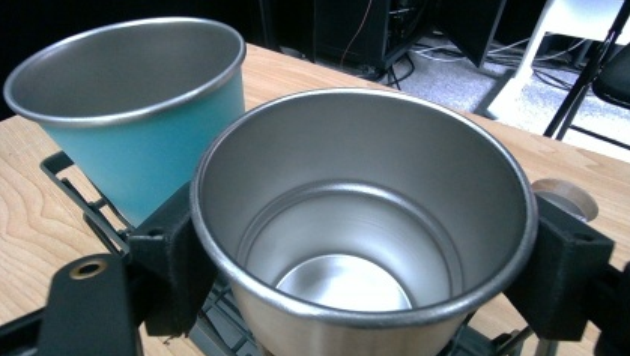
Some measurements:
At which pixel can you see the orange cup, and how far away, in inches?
I can't answer that: there isn't an orange cup in the photo.

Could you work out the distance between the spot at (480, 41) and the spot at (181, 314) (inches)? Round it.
Just about 66 inches.

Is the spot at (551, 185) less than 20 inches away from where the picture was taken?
Yep.

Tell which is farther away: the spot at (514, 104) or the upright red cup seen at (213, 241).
The camera can't see the upright red cup from here.

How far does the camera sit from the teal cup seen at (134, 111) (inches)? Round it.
The depth is 4 inches.

